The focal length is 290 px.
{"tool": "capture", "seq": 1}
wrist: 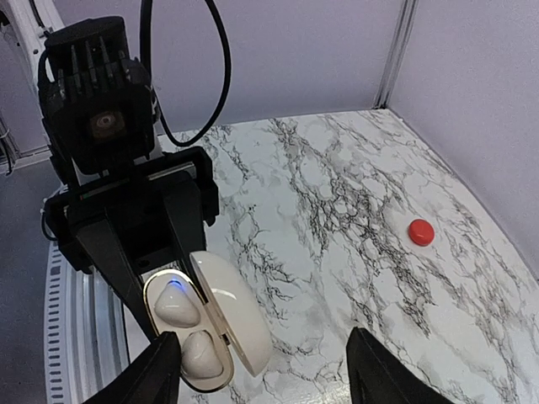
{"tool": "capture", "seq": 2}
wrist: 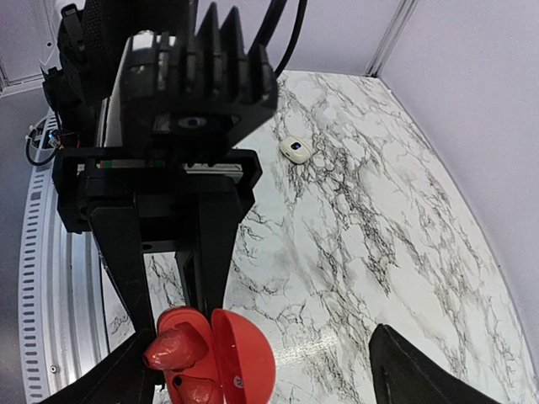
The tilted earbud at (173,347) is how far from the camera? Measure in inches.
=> 3.4
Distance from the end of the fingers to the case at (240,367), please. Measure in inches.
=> 0.5
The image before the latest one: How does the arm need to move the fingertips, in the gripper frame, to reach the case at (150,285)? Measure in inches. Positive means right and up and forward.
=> (-1.8, 0.4, 0.8)
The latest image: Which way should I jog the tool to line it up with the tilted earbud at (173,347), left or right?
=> left
